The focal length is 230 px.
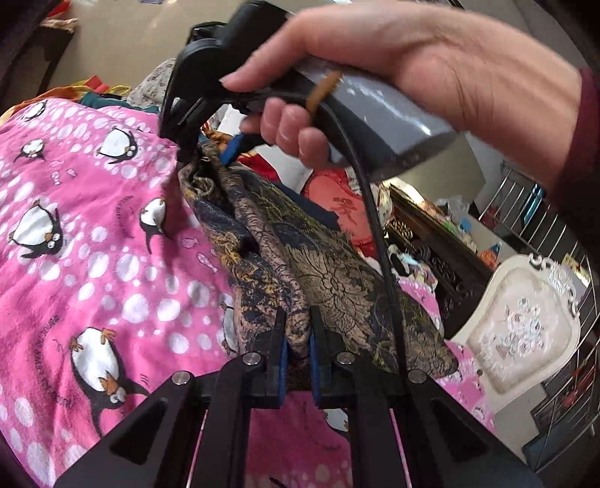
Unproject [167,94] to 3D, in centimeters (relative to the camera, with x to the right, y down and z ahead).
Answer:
(-8.8, -10.7, 11.0)

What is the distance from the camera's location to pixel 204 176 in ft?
0.653

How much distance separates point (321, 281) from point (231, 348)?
134mm

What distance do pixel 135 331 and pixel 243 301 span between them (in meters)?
0.072

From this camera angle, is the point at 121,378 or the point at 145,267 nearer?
the point at 121,378

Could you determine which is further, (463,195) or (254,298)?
(463,195)

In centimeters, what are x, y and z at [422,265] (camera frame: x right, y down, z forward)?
(53.7, 5.4, 89.7)

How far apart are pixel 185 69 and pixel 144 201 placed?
0.414 feet

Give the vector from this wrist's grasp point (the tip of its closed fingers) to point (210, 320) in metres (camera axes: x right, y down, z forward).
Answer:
(-0.061, 0.012, 0.016)

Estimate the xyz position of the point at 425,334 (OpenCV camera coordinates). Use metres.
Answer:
(0.210, 0.135, 0.322)

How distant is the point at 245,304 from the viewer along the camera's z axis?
0.140 meters

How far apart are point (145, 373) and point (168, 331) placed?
3.4cm

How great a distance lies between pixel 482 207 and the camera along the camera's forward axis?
1.904 m

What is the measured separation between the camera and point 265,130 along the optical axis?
0.111 metres

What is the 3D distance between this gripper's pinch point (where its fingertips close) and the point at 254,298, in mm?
30

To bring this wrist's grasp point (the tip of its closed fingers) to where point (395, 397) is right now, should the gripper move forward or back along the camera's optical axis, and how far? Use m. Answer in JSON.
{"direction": "back", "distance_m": 0.071}

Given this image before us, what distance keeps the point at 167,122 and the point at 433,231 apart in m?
1.256

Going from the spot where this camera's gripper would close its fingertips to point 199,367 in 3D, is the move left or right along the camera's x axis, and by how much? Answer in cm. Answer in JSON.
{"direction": "left", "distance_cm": 5.8}

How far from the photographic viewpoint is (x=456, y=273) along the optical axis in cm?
91.0

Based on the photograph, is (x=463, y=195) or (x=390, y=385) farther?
(x=463, y=195)

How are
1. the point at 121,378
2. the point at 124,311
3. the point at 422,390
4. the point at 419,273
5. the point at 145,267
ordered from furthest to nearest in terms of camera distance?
the point at 419,273 > the point at 145,267 > the point at 124,311 > the point at 121,378 > the point at 422,390

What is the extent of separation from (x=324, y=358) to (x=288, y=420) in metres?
0.097

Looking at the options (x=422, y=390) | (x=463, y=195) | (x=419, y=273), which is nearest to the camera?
(x=422, y=390)

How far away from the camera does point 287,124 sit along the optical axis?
0.094 m

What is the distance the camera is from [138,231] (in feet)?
0.508

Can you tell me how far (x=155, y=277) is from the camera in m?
0.139

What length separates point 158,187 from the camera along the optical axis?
0.621 ft
